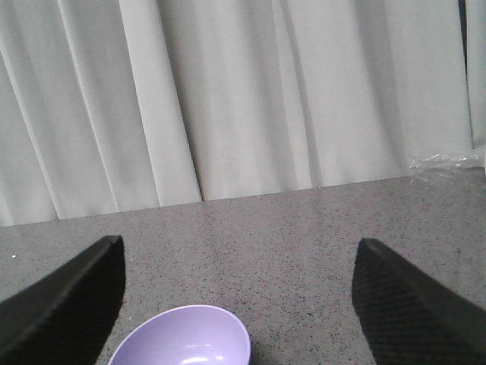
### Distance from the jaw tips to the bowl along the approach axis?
Roughly 21.1 cm

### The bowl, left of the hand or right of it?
Left

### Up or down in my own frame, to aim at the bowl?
Down

